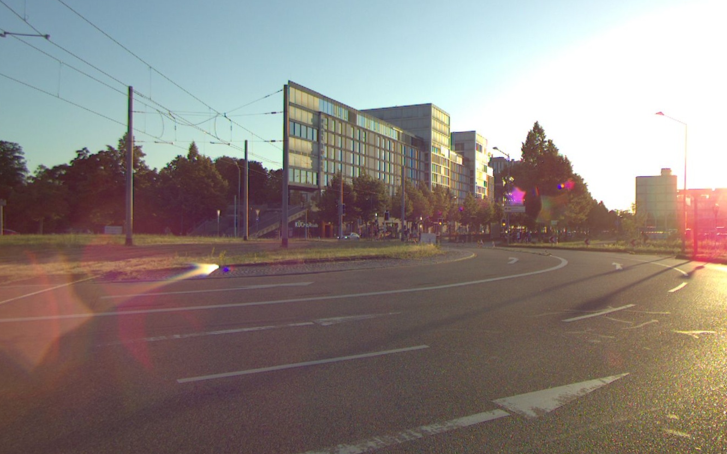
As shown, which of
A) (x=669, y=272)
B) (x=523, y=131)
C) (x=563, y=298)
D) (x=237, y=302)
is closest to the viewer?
(x=237, y=302)

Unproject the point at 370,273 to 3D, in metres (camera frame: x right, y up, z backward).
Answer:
(0.19, -1.16, -14.08)

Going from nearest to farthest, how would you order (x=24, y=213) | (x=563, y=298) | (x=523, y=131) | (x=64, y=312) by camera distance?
(x=64, y=312) → (x=563, y=298) → (x=523, y=131) → (x=24, y=213)

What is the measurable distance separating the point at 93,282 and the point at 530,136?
63.9m

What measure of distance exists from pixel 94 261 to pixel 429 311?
1187 cm

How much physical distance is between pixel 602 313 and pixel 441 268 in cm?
734

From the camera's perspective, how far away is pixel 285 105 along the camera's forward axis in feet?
98.5

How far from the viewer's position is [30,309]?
27.7 ft

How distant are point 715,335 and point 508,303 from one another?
3.24 meters

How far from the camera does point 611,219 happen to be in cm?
6805

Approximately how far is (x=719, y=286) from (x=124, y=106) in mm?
29363

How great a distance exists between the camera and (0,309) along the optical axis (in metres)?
8.38

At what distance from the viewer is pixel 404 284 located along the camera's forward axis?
11932 millimetres

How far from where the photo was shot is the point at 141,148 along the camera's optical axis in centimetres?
7248

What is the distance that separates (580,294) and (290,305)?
5.72 m

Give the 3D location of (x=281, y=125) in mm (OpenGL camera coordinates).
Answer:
(-4501, 5392, -29892)

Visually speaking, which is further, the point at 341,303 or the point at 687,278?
the point at 687,278

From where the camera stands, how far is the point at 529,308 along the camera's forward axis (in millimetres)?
9021

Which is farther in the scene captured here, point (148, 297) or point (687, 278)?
point (687, 278)

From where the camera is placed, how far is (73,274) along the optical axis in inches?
504

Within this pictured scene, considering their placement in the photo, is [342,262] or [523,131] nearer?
[342,262]

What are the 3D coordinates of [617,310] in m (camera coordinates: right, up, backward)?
(4.31, -1.36, -8.94)

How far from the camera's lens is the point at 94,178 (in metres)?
68.1
